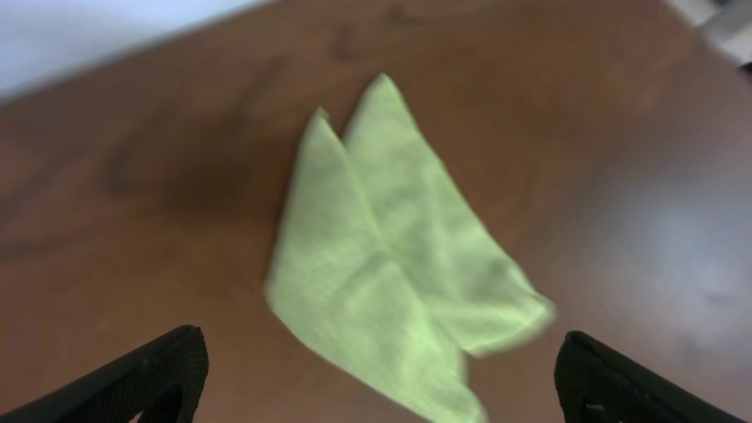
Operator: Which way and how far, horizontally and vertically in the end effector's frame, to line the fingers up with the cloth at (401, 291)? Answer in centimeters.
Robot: 1.8 centimeters to the right and 12.1 centimeters down
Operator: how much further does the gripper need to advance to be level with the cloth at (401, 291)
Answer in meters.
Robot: 0.177 meters
